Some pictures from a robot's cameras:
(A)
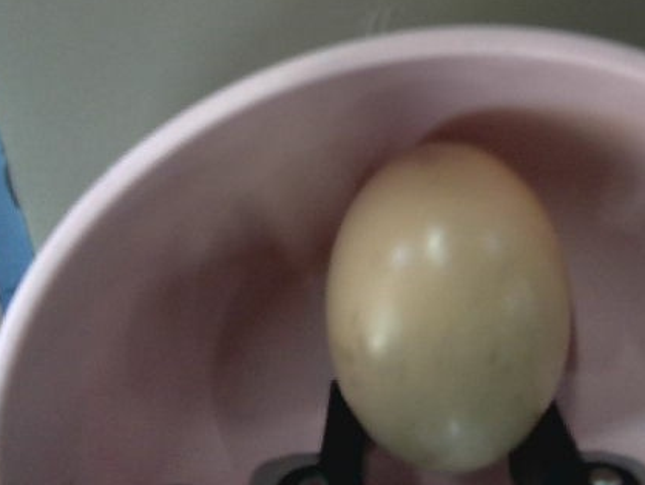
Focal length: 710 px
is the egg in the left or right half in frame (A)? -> Right
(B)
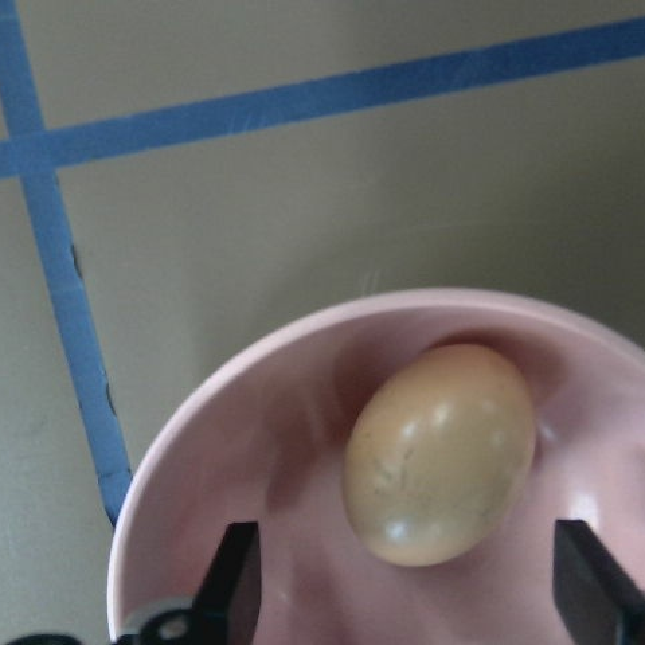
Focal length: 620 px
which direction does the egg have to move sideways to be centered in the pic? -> Left
